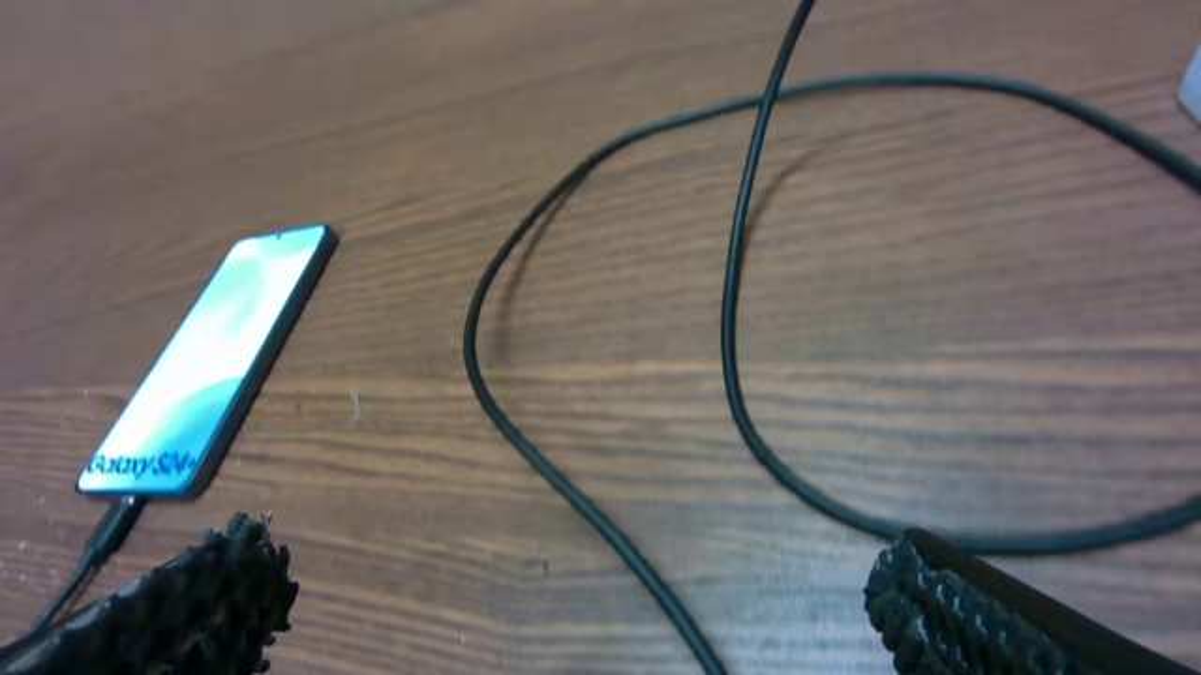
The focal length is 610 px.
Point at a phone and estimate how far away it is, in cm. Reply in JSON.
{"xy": [160, 452], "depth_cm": 26.6}
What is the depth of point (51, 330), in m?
0.385
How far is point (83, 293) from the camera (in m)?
0.403
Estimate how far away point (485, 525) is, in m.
0.204
